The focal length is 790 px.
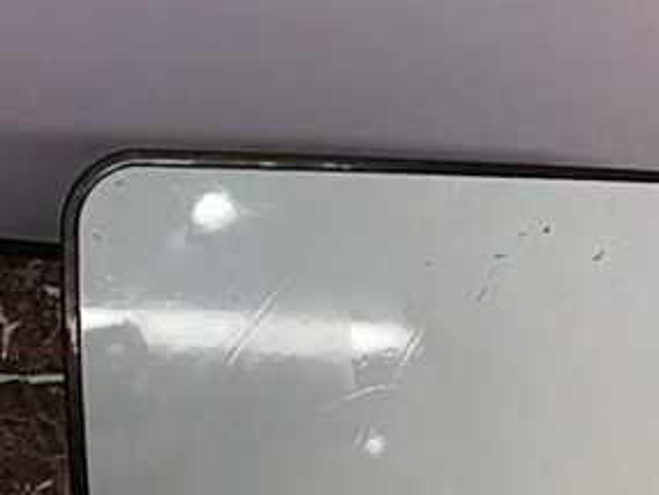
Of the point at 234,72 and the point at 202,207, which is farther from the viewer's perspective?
the point at 234,72

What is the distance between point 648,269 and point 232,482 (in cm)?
21.0

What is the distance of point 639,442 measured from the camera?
1.132 feet

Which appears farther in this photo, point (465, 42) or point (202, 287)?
point (465, 42)

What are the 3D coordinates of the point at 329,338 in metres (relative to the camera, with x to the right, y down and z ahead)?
(0.000, 0.033, 0.289)

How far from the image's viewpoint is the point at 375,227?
0.298 metres

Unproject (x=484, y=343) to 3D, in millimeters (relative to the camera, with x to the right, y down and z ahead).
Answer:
(62, 39, 313)

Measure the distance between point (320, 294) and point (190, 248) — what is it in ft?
0.164

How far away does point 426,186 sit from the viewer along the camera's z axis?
1.012ft

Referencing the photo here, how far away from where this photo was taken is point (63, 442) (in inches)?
16.53

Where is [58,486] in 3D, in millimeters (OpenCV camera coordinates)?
(-146, 130, 399)

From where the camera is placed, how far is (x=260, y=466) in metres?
0.277

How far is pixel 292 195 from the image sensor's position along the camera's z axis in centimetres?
28.8

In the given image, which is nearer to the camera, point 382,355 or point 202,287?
point 202,287

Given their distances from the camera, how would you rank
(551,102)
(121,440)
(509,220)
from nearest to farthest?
1. (121,440)
2. (509,220)
3. (551,102)

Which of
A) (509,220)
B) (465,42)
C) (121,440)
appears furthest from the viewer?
(465,42)

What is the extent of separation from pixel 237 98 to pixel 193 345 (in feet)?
0.874

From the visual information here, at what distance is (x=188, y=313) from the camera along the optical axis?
27.2 centimetres

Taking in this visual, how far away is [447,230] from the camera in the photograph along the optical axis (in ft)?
1.016

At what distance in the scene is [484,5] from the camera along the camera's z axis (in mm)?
494

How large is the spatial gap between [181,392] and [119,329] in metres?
0.030

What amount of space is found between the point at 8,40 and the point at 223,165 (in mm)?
239

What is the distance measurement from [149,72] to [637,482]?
1.187 ft
